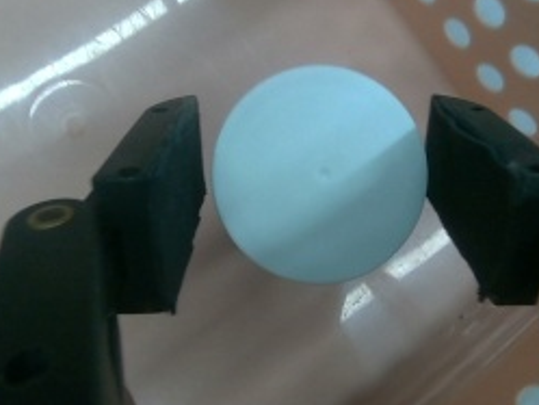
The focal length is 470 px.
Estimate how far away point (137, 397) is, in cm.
13.2
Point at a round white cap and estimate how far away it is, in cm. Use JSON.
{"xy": [319, 172], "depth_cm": 8.6}
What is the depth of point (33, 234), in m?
0.071
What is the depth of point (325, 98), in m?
0.087
